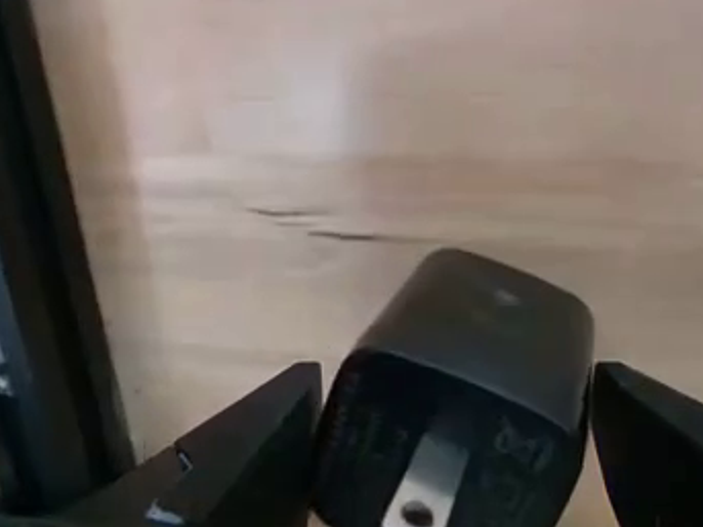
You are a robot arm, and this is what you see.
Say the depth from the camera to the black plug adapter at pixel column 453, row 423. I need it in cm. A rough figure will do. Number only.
8

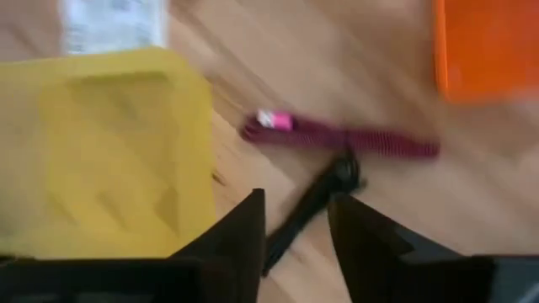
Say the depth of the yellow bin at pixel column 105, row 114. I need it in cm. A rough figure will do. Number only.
31

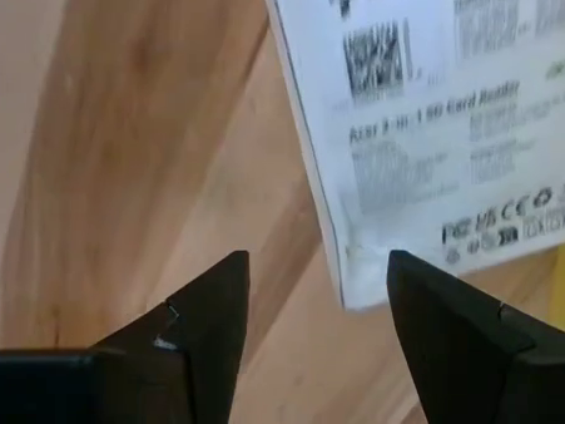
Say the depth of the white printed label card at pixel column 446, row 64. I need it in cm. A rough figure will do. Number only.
10

